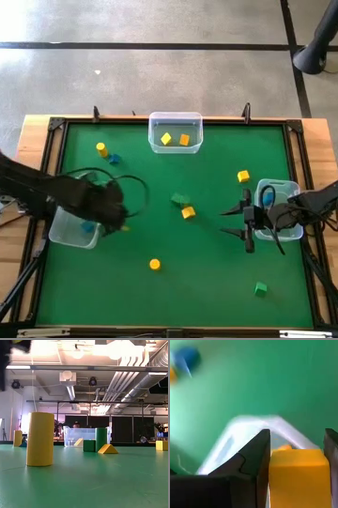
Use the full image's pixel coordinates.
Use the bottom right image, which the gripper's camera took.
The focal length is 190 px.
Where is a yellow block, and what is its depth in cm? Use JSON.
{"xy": [299, 472], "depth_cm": 8.6}
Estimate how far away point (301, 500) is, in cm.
8.7
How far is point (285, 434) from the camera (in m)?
0.257
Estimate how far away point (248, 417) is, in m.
0.277
